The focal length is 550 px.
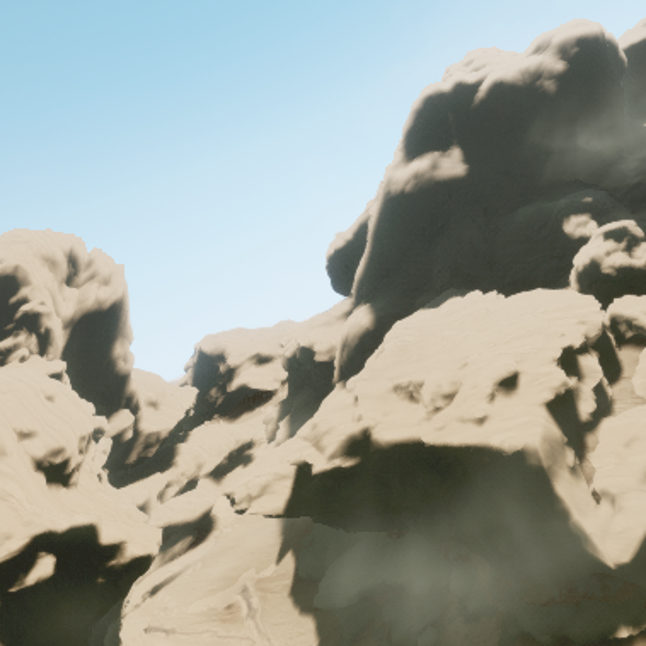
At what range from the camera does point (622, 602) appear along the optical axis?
105 ft

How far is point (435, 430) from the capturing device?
42231 millimetres

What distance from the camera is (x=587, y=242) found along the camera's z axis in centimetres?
5644

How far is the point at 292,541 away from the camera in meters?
71.6

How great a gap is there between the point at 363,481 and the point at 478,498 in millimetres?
10779

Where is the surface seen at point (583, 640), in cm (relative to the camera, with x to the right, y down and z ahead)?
(1506, 1766, 3208)

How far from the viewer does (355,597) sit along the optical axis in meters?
51.7

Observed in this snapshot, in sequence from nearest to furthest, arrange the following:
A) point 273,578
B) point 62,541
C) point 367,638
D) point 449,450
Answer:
1. point 449,450
2. point 62,541
3. point 367,638
4. point 273,578

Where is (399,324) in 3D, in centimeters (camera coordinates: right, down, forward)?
(898, -19, 6092)

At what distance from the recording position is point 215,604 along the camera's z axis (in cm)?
6860

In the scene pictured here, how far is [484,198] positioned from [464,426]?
41.1 metres

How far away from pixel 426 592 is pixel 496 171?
51.9 m

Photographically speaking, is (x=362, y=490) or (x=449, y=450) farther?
(x=362, y=490)

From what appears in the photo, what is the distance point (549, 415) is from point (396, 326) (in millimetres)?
26164

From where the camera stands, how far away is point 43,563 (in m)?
42.5

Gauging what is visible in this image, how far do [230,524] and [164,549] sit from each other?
8643 mm

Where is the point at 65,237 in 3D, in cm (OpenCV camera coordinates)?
(-3569, -1296, 8236)

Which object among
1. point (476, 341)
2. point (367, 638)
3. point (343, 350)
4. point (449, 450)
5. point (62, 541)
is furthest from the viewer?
point (343, 350)

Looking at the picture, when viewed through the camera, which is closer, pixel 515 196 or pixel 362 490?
pixel 362 490

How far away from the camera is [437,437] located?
41.5 meters

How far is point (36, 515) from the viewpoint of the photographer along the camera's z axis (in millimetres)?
45077

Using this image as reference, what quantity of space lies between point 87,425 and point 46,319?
20.8 m

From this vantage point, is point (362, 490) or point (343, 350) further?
point (343, 350)
